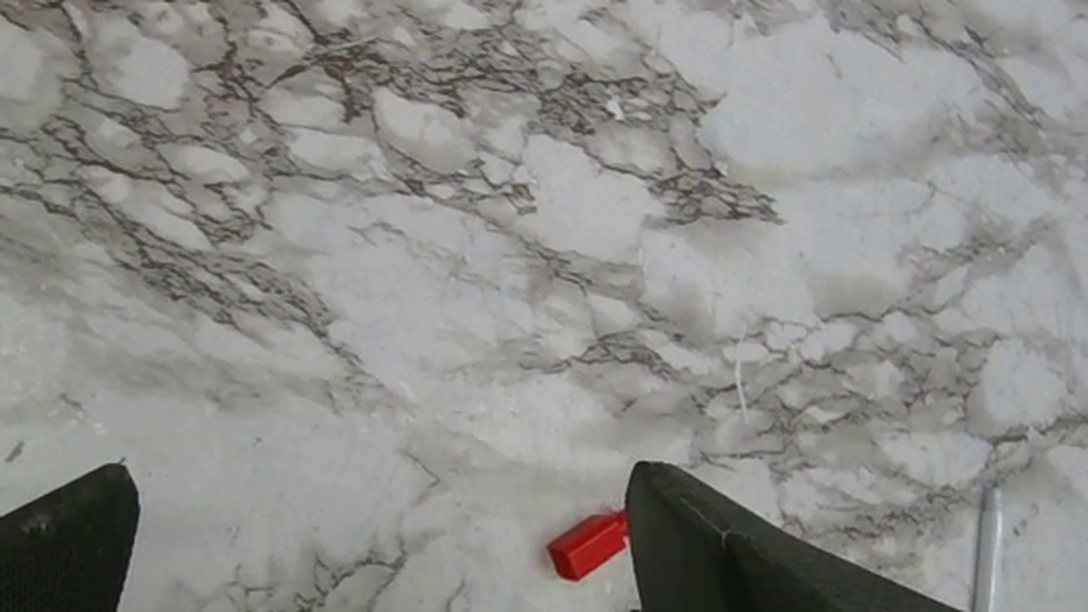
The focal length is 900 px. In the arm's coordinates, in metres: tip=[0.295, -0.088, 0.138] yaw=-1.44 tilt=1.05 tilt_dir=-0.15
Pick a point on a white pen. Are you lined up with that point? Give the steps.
White pen: pixel (991, 526)
Where the gripper would land if it went straight down: (204, 479)
Error right in the picture ~ 0.364 m
Error up in the picture ~ -0.024 m
Picture right, in the arm's axes = (cos(yaw), sin(yaw)) = (cos(-1.44), sin(-1.44)) = (0.130, -0.991)
Picture up, in the arm's axes = (-sin(yaw), cos(yaw)) = (0.991, 0.130)
Move = error right * picture right + error up * picture up = 0.364 * (0.130, -0.991) + (-0.024) * (0.991, 0.130) = (0.024, -0.364) m
New position = tip + move = (0.295, -0.088) + (0.024, -0.364) = (0.319, -0.452) m
Distance to move = sqrt(0.024**2 + (-0.364)**2) = 0.365 m
Lined up (within 0.02 m)? 0.365 >= 0.02, so no
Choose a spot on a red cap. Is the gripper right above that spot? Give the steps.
Red cap: pixel (594, 540)
Where the gripper would land if it went straight down: (204, 479)
Error right in the picture ~ 0.131 m
Error up in the picture ~ -0.021 m
Picture right, in the arm's axes = (cos(yaw), sin(yaw)) = (cos(-1.44), sin(-1.44)) = (0.130, -0.991)
Picture up, in the arm's axes = (-sin(yaw), cos(yaw)) = (0.991, 0.130)
Move = error right * picture right + error up * picture up = 0.131 * (0.130, -0.991) + (-0.021) * (0.991, 0.130) = (-0.004, -0.133) m
New position = tip + move = (0.295, -0.088) + (-0.004, -0.133) = (0.291, -0.221) m
Distance to move = sqrt((-0.004)**2 + (-0.133)**2) = 0.133 m
Lined up (within 0.02 m)? 0.133 >= 0.02, so no
